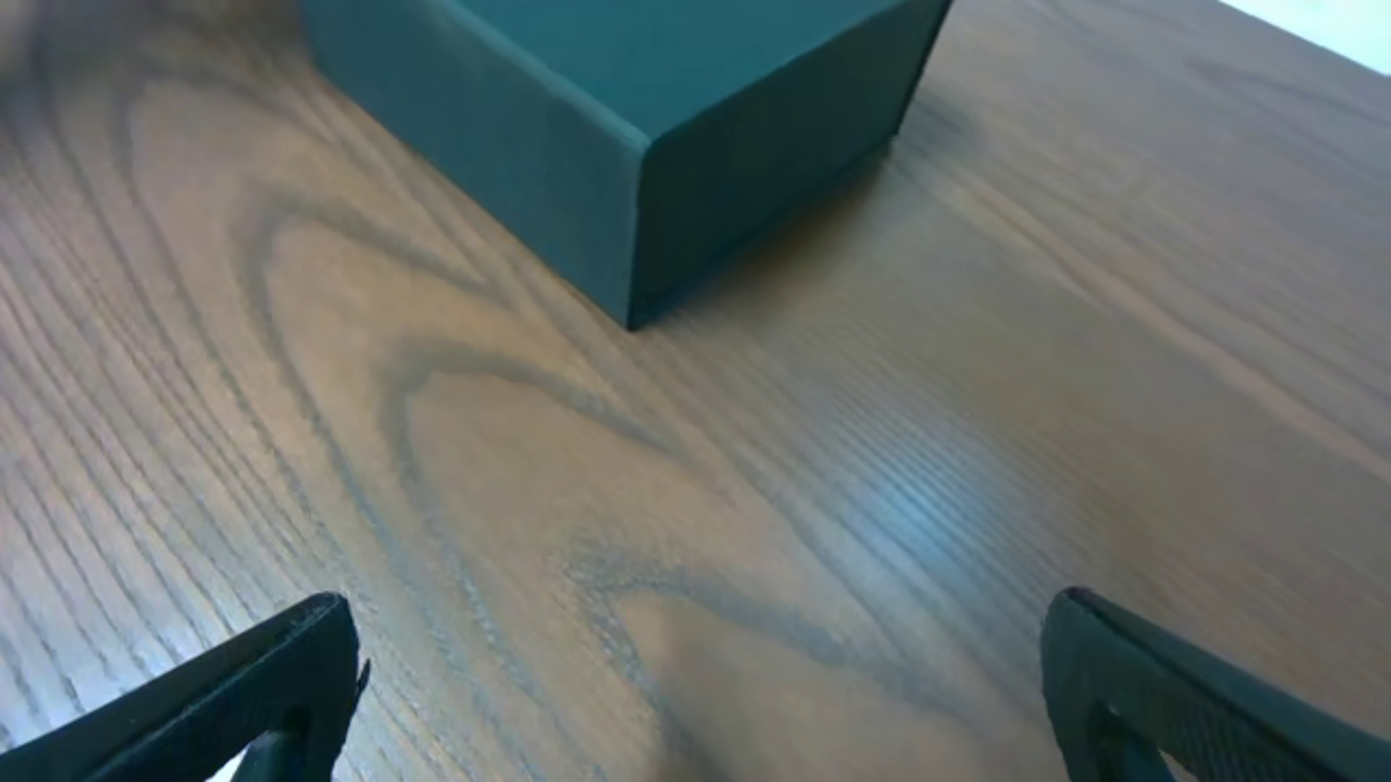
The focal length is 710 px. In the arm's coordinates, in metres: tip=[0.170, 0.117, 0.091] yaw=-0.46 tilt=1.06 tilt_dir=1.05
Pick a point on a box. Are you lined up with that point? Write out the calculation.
Box: pixel (640, 122)
Spot straight below the gripper: (646, 763)
Error right in the picture ~ -0.013 m
Error up in the picture ~ 0.144 m
Picture right, in the arm's axes = (cos(yaw), sin(yaw)) = (cos(-0.46), sin(-0.46)) = (0.896, -0.444)
Picture up, in the arm's axes = (-sin(yaw), cos(yaw)) = (0.444, 0.896)
Move = error right * picture right + error up * picture up = -0.013 * (0.896, -0.444) + 0.144 * (0.444, 0.896) = (0.052, 0.135) m
Goal = tip + move = (0.170, 0.117) + (0.052, 0.135) = (0.222, 0.252) m
Distance to move = sqrt(0.052**2 + 0.135**2) = 0.145 m
Lined up (within 0.02 m)? 0.145 >= 0.02, so no
